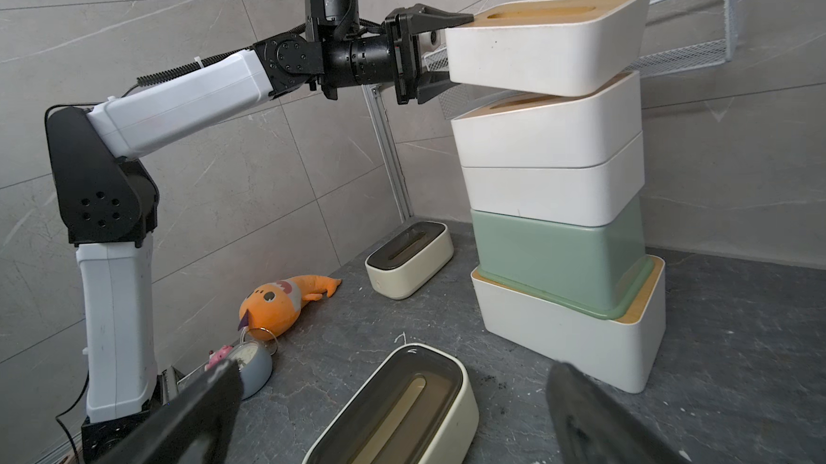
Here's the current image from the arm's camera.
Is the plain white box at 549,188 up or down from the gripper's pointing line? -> You'd move down.
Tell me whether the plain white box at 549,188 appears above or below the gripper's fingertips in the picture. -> The plain white box at 549,188 appears above the gripper's fingertips in the picture.
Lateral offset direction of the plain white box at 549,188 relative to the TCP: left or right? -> My answer: right.
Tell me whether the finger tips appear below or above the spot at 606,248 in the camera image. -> The finger tips appear below the spot at 606,248 in the camera image.
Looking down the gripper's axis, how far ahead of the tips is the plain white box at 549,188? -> About 0.240 m, forward only.
